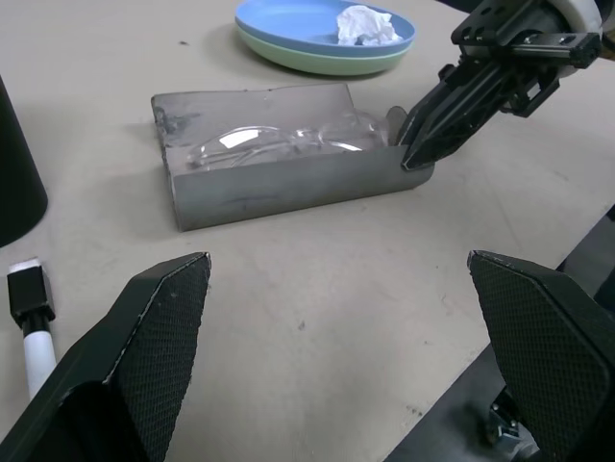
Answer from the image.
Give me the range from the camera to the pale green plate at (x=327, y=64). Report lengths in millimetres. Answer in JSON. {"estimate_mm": 341}
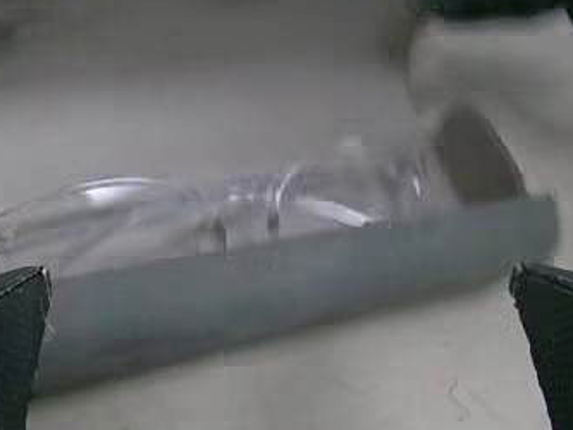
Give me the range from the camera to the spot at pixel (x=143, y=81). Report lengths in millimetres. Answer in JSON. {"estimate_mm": 202}
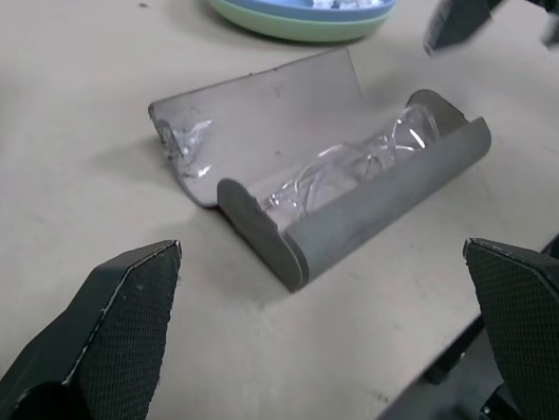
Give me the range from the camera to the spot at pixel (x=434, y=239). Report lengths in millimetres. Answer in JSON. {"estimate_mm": 204}
